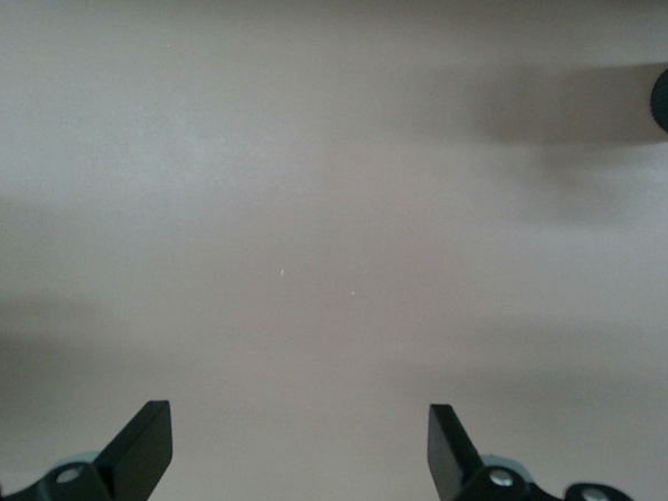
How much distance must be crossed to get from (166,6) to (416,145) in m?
0.37

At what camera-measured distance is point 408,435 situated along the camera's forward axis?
0.60 m

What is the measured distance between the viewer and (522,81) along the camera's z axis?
1.811 feet

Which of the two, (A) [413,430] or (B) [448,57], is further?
(A) [413,430]

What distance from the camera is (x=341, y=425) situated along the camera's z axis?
602 mm

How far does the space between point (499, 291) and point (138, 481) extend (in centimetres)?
52.7

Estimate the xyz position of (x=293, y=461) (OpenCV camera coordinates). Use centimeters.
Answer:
(-5.7, 29.7, 61.0)

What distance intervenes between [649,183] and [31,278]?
0.84m

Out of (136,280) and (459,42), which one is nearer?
(459,42)

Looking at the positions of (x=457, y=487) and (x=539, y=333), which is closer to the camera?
(x=457, y=487)

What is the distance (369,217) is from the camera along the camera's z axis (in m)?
0.58

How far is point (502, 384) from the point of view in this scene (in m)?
0.58

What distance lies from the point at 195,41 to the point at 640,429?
780 mm

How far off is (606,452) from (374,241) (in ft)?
1.39

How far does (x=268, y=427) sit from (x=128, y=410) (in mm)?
202

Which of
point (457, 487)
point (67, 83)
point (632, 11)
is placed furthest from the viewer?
point (67, 83)

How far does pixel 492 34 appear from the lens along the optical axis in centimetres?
55.0

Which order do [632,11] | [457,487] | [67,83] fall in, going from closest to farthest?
[457,487] < [632,11] < [67,83]

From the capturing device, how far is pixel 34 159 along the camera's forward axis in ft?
1.96

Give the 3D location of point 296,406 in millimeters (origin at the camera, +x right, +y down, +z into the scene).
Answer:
(-52, 216, 603)

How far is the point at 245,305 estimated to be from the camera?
59.6 centimetres

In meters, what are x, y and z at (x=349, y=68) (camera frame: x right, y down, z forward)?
(0.020, -0.233, 0.563)

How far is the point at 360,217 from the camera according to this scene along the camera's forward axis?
0.58 meters
